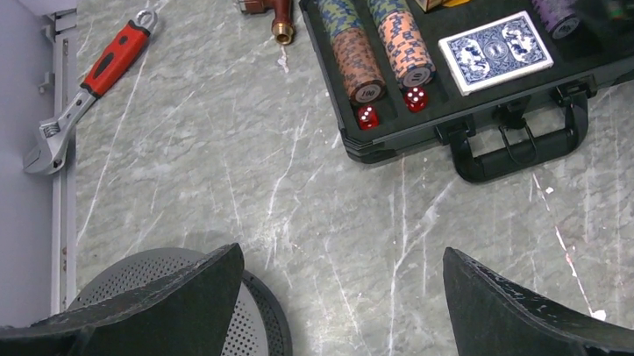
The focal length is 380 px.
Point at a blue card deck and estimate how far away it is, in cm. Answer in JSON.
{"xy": [495, 53], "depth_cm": 36.4}
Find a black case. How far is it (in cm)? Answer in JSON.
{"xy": [588, 69], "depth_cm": 35.4}
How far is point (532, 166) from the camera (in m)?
0.388
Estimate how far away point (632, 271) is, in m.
0.348
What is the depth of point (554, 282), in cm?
35.4
